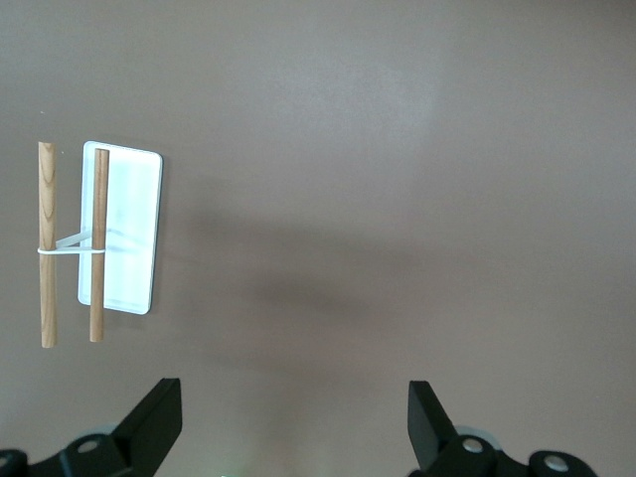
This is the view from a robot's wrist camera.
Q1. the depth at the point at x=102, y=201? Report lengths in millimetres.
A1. 438 mm

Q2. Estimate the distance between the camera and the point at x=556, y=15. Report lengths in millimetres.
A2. 467 mm

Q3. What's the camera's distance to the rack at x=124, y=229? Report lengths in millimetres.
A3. 543 mm

